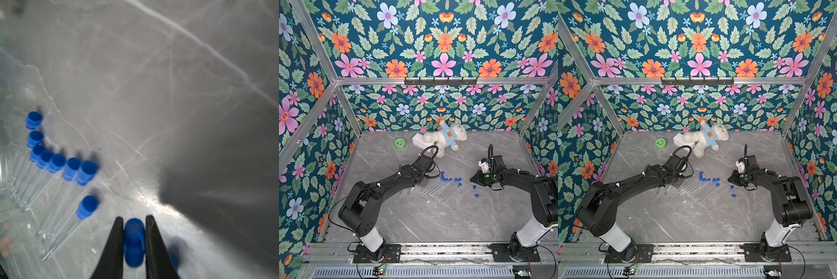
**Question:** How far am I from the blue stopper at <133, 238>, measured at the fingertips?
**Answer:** The Euclidean distance from the gripper fingertips to the blue stopper at <133, 238> is 1.2 cm.

